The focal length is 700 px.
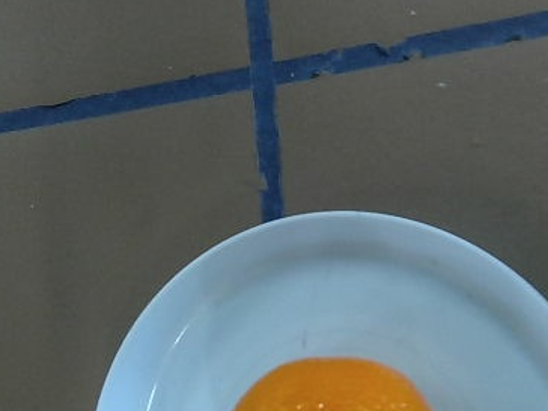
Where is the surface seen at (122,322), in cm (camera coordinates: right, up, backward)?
(-6.3, -4.9, -28.9)

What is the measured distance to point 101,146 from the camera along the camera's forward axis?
0.305 m

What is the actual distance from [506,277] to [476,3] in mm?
108

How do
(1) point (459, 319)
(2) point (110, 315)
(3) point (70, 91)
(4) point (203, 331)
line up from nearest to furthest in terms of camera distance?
(1) point (459, 319), (4) point (203, 331), (2) point (110, 315), (3) point (70, 91)

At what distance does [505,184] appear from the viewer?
253 mm

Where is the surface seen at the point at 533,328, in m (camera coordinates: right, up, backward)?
(0.087, -0.041, -0.229)

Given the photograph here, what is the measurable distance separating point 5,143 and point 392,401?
20.6cm

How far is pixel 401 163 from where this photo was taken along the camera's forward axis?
0.266 metres

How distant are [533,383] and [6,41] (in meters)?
0.270

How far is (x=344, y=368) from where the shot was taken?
0.806 feet

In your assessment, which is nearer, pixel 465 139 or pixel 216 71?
pixel 465 139

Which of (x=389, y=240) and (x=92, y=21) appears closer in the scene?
(x=389, y=240)

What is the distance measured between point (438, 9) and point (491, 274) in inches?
4.21

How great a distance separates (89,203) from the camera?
30.3 centimetres

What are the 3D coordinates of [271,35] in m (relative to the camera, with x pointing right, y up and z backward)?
(-0.001, 0.070, -0.290)

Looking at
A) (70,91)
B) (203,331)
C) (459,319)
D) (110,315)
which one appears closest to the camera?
(459,319)

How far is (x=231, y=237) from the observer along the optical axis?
28.2 centimetres

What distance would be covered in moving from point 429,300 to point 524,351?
0.036 meters

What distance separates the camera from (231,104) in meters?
0.291

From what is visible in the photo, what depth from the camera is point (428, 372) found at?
246mm

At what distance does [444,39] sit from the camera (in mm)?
269

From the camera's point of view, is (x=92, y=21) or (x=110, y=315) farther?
(x=92, y=21)

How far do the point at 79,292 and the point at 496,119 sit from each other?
18.4cm
